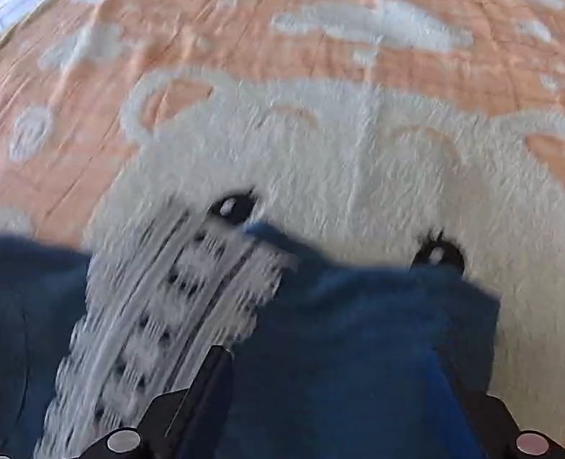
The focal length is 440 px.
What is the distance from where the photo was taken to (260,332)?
0.541ft

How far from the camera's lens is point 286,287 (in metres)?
0.17

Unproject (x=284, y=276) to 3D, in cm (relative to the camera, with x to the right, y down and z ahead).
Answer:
(0.1, 1.9, 17.8)

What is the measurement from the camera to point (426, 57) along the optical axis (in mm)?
308

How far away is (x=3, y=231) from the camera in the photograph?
278mm

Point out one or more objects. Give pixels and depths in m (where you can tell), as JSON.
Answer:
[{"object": "pants", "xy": [323, 440], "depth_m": 0.143}, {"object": "white bear", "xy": [395, 138], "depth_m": 0.259}, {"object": "lace", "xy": [157, 311]}]

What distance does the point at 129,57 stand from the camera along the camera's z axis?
389 millimetres

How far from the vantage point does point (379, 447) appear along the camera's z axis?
0.451ft

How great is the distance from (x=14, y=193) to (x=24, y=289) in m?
0.13

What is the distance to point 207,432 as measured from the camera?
0.301 feet

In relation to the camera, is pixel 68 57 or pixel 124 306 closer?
pixel 124 306

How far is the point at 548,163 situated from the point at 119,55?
387 millimetres

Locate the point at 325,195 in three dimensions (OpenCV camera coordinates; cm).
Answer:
(2.4, -1.9, 24.3)

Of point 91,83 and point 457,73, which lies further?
point 91,83

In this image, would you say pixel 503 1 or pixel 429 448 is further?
pixel 503 1

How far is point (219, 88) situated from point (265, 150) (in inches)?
3.40

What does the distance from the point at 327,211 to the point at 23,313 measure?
17.5 cm

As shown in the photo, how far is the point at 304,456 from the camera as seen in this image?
14.1 cm
